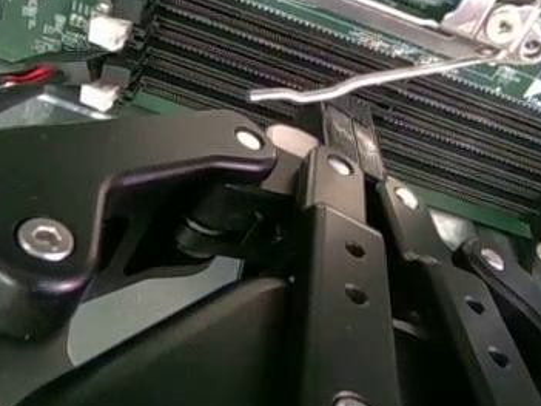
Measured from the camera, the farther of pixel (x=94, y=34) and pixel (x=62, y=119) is pixel (x=62, y=119).
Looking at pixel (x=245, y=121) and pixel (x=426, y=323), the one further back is pixel (x=245, y=121).
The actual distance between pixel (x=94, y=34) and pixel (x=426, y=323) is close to 10.9cm.
